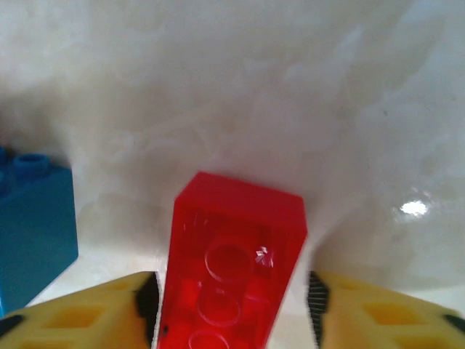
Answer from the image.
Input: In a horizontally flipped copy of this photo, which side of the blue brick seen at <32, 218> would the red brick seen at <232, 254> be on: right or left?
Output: left
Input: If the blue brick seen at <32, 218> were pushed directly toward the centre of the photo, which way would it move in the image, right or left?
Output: right
